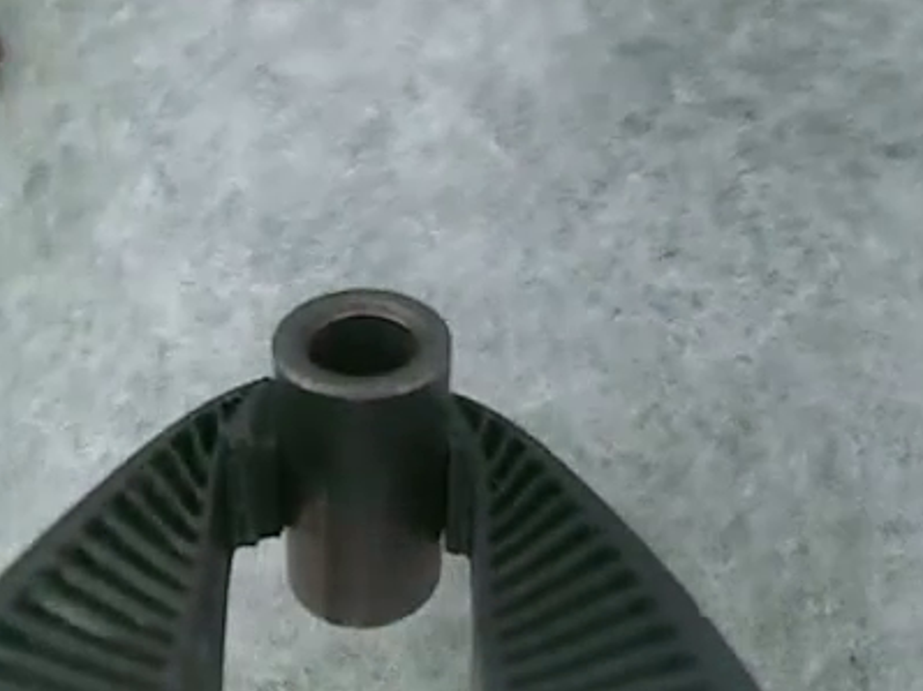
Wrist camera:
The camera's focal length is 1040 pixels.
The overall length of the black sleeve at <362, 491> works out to forty-one millimetres.
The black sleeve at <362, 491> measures twenty-five millimetres across.
